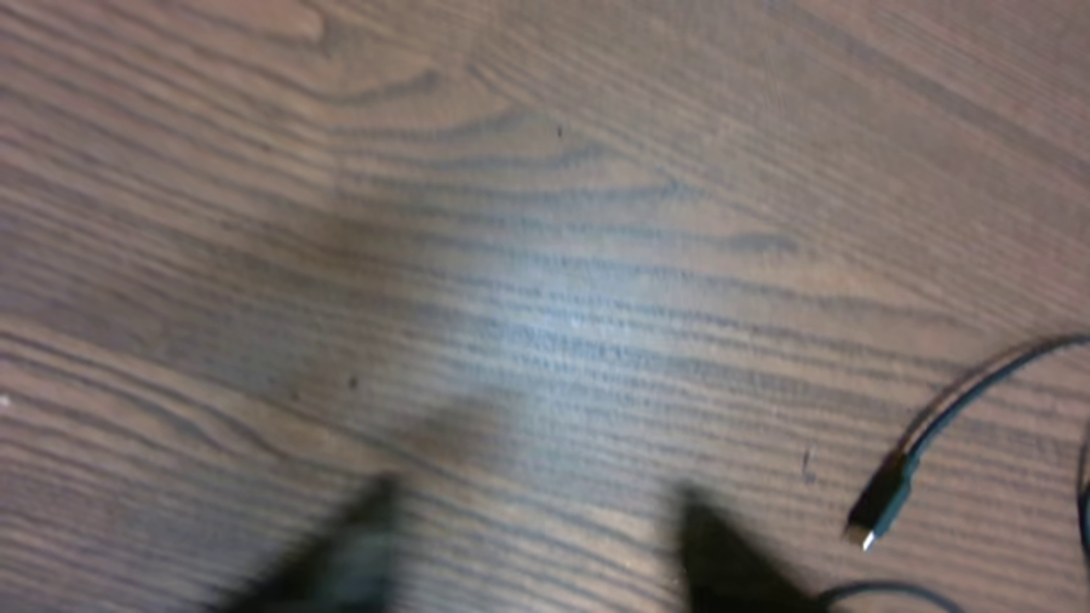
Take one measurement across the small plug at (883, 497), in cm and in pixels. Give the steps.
Actual span ≈ 3.9 cm
Edge pixels: (853, 544), (908, 459)
Span in the image = √((908 - 853)² + (544 - 459)²) = 101 px
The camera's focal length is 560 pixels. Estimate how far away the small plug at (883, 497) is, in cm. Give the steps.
Distance = focal length · actual span / span in the image = 560 · 3.9 / 101 = 21.6 cm
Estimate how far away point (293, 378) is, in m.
0.174
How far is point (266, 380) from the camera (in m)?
0.172
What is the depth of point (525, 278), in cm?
19.1
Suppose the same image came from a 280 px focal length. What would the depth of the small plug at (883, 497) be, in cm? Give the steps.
Distance = focal length · actual span / span in the image = 280 · 3.9 / 101 = 10.8 cm
